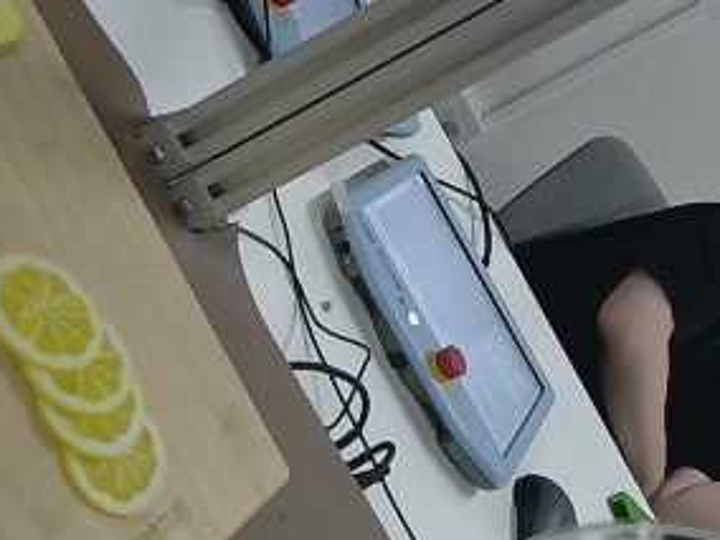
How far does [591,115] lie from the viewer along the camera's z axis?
251.4 cm

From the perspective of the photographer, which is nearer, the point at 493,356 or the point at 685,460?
the point at 493,356

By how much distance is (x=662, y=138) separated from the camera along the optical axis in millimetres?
2475

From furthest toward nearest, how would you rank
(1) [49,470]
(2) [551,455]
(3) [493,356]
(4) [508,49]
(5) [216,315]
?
(2) [551,455], (3) [493,356], (5) [216,315], (4) [508,49], (1) [49,470]

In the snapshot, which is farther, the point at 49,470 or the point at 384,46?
the point at 384,46

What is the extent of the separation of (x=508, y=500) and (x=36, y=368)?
0.669 metres

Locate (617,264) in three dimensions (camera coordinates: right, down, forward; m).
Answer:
(0.340, -0.006, 1.530)

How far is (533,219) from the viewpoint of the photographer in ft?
5.490

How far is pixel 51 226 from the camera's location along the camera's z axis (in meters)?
0.566

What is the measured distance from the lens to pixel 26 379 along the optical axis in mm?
510

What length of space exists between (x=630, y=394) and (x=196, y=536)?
1011 millimetres

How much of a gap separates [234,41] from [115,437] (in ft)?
1.875

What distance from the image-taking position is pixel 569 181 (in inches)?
66.06

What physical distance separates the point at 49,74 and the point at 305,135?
12.9 cm

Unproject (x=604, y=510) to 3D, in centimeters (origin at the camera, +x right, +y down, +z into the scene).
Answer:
(26.8, 26.5, 127.9)

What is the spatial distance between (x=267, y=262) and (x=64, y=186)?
0.356m

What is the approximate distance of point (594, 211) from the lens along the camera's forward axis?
1648 millimetres

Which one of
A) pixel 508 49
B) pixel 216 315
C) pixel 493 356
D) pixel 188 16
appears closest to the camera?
pixel 508 49

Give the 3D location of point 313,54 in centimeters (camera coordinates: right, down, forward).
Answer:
(-2.4, -11.2, 61.5)

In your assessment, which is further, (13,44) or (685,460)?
(685,460)

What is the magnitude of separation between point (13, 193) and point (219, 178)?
129 mm

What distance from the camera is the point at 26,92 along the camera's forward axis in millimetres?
589

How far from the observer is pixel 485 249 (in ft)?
4.159
